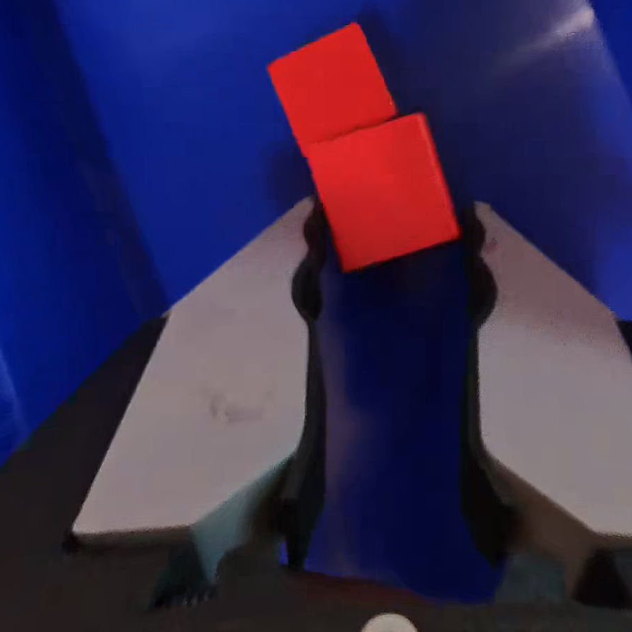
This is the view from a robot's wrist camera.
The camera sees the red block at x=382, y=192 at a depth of 126 mm.
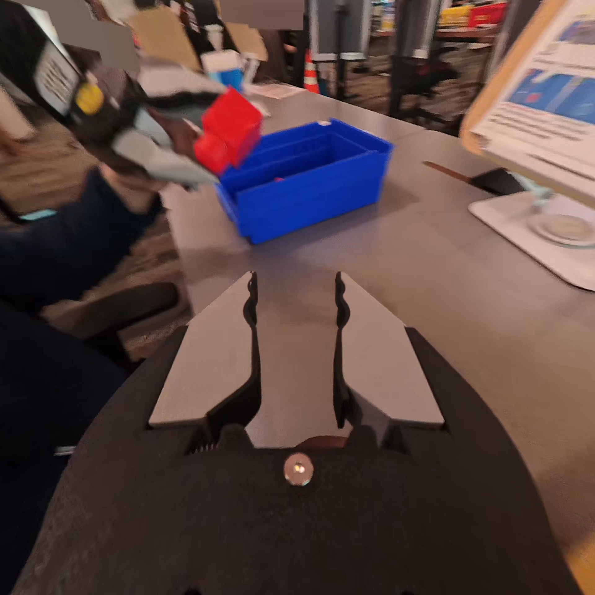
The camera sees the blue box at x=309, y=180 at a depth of 393 mm.
